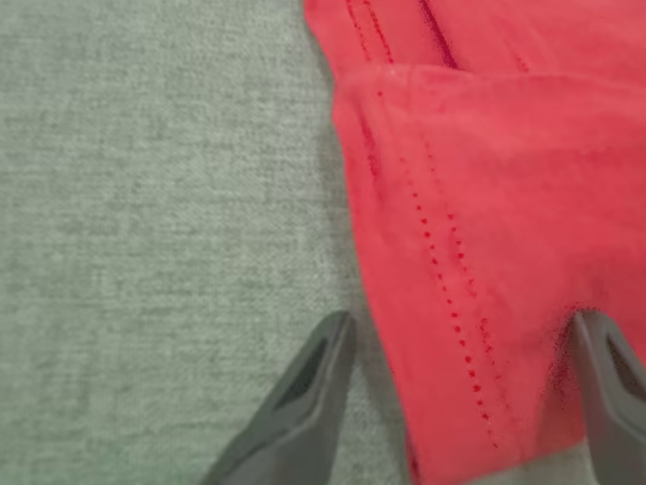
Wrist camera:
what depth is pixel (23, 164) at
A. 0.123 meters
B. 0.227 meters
A
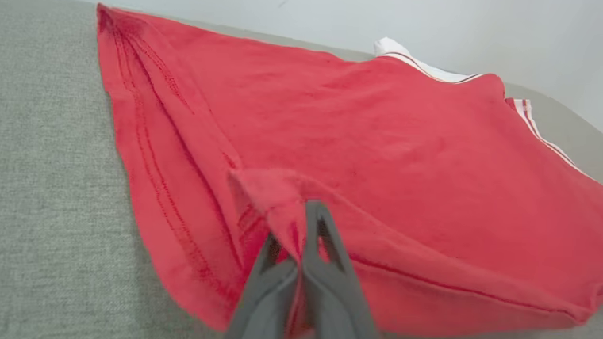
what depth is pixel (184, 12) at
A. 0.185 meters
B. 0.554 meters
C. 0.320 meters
B
